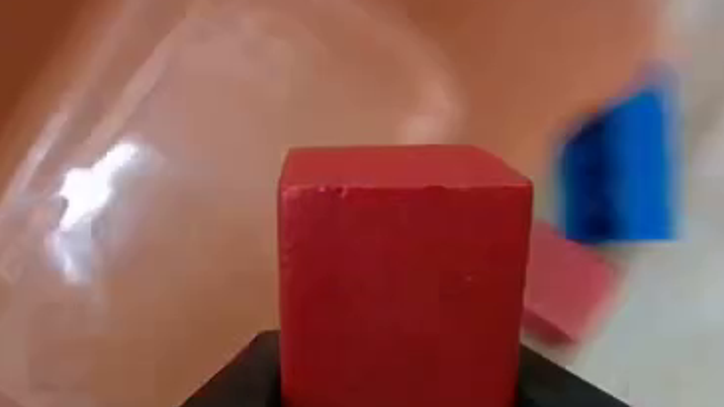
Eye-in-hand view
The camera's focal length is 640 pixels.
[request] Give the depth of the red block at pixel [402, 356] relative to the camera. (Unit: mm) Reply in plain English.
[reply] From where the picture was taken, the red block at pixel [402, 356] is about 76mm away.
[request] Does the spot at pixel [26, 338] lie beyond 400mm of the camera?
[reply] no
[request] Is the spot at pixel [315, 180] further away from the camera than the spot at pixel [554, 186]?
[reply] no
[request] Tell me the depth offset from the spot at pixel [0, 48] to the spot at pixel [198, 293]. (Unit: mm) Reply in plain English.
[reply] Behind the spot at pixel [0, 48], at a greater camera distance, sits the spot at pixel [198, 293], by 35mm.
